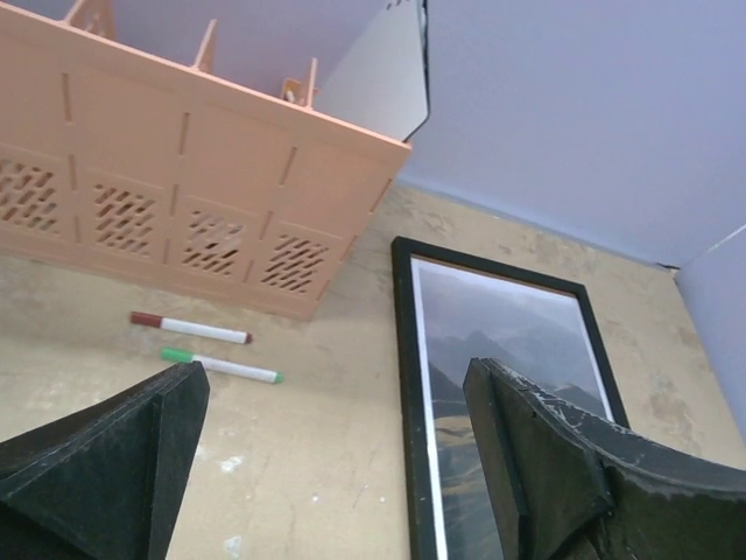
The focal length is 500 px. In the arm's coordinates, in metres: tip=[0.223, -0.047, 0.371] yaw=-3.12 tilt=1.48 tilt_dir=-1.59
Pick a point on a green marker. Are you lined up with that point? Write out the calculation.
Green marker: at (222, 368)
Spot straight below the gripper: (194, 554)
Error right in the image ~ -0.006 m (measured parallel to the ground, though from here the point appears right of the landing spot)
Error up in the image ~ 0.169 m
Image right, in the arm's axes = (cos(yaw), sin(yaw)) = (cos(-3.12), sin(-3.12)) = (-1.000, -0.022)
Image up, in the arm's axes = (-sin(yaw), cos(yaw)) = (0.022, -1.000)
Move = error right * image right + error up * image up = -0.006 * (-1.000, -0.022) + 0.169 * (0.022, -1.000) = (0.010, -0.169) m
Goal = tip + move = (0.223, -0.047) + (0.010, -0.169) = (0.233, -0.216) m
Distance to move = sqrt(0.010**2 + (-0.169)**2) = 0.169 m
Lined up (within 0.02 m)? 0.169 >= 0.02, so no
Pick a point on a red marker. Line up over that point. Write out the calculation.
Red marker: at (239, 337)
Spot straight below the gripper: (194, 554)
Error right in the image ~ 0.006 m
Error up in the image ~ 0.205 m
Image right, in the arm's axes = (cos(yaw), sin(yaw)) = (cos(-3.12), sin(-3.12)) = (-1.000, -0.022)
Image up, in the arm's axes = (-sin(yaw), cos(yaw)) = (0.022, -1.000)
Move = error right * image right + error up * image up = 0.006 * (-1.000, -0.022) + 0.205 * (0.022, -1.000) = (-0.001, -0.205) m
Goal = tip + move = (0.223, -0.047) + (-0.001, -0.205) = (0.222, -0.252) m
Distance to move = sqrt((-0.001)**2 + (-0.205)**2) = 0.205 m
Lined up to begin with (within 0.02 m)? 0.205 >= 0.02, so no
